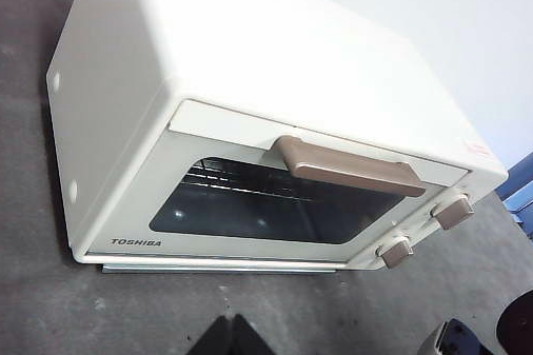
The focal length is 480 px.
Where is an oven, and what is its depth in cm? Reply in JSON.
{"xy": [234, 86], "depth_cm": 27.0}
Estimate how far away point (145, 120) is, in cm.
26.8
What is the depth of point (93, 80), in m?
0.35
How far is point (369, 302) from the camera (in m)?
0.57
